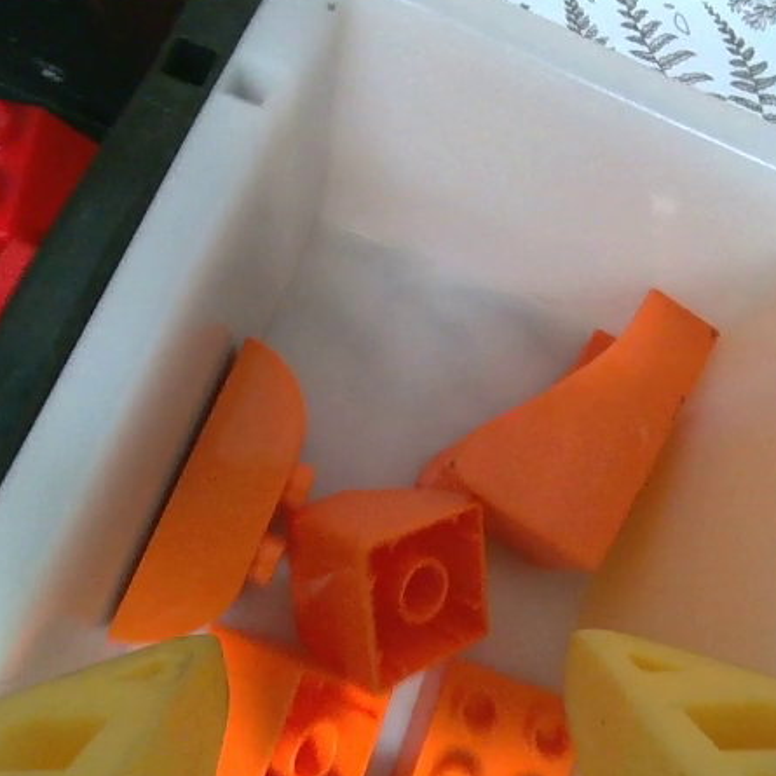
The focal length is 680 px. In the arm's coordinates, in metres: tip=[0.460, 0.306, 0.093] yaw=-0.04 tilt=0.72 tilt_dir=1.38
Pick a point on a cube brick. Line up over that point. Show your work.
Cube brick: at (388, 585)
Spot straight below the gripper: (374, 650)
Gap right in the image ≈ 0.003 m
Gap up in the image ≈ 0.011 m
Image right, in the arm's axes = (cos(yaw), sin(yaw)) = (cos(-0.04), sin(-0.04)) = (0.999, -0.040)
Image up, in the arm's axes = (-sin(yaw), cos(yaw)) = (0.040, 0.999)
Move = gap right × image right + gap up × image up = 0.003 × (0.999, -0.040) + 0.011 × (0.040, 0.999) = (0.003, 0.011) m
Target = tip + move = (0.460, 0.306) + (0.003, 0.011) = (0.463, 0.317) m
Distance to move = √(0.003² + 0.011²) = 0.011 m
Lined up already (within 0.02 m)? 0.011 < 0.02, so yes
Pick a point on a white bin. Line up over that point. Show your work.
White bin: at (593, 180)
Spot straight below the gripper: (374, 650)
Gap right in the image ≈ 0.039 m
Gap up in the image ≈ 0.083 m
Image right, in the arm's axes = (cos(yaw), sin(yaw)) = (cos(-0.04), sin(-0.04)) = (0.999, -0.040)
Image up, in the arm's axes = (-sin(yaw), cos(yaw)) = (0.040, 0.999)
Move = gap right × image right + gap up × image up = 0.039 × (0.999, -0.040) + 0.083 × (0.040, 0.999) = (0.042, 0.081) m
Target = tip + move = (0.460, 0.306) + (0.042, 0.081) = (0.502, 0.387) m
Distance to move = √(0.042² + 0.081²) = 0.091 m
Lined up already (within 0.02 m)? 0.091 ≥ 0.02, so no
